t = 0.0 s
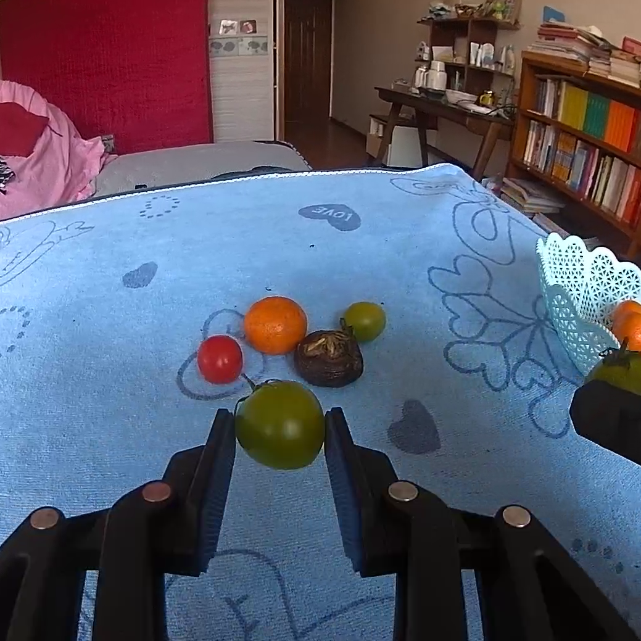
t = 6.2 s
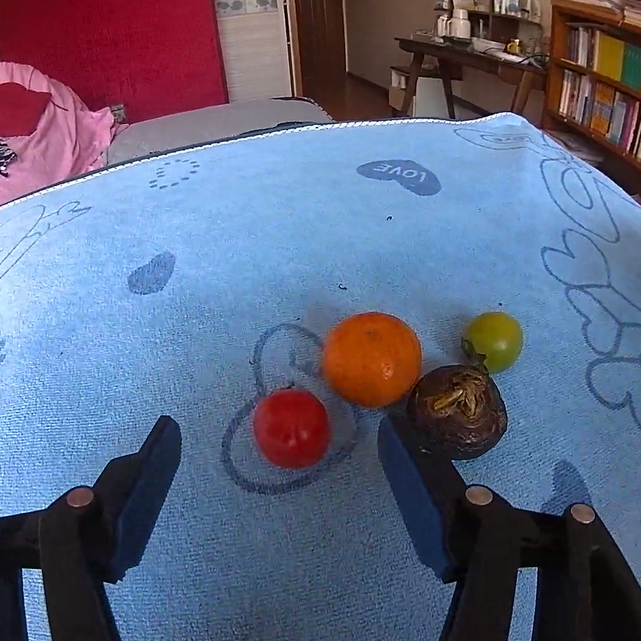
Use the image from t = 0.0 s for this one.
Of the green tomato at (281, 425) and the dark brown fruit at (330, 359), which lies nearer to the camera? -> The green tomato
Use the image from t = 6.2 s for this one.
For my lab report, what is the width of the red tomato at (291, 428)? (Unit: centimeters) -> 2.7 centimeters
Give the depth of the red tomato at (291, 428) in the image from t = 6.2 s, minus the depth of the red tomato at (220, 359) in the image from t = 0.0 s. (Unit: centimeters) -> -9.0 centimeters
